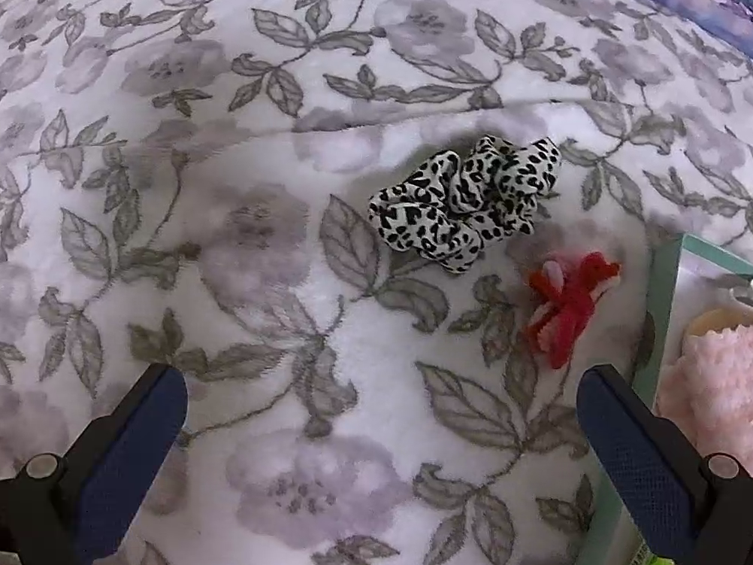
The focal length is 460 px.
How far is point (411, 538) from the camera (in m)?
0.169
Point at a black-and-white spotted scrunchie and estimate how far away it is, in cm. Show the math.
Position in the image: (454, 205)
Edges: (444, 150), (495, 240)
Size in pixels = sqrt((495 - 444)^2 + (240 - 150)^2) = 103 px
Actual size: about 5.0 cm
Distance from the camera = focal length * actual size / size in pixels = 460 * 5.0 / 103 = 22.3 cm
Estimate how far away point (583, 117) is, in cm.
24.9
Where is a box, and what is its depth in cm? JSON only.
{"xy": [691, 274], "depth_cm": 22.0}
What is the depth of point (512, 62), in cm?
28.1
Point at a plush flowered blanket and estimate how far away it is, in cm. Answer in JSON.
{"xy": [137, 162], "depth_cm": 22.8}
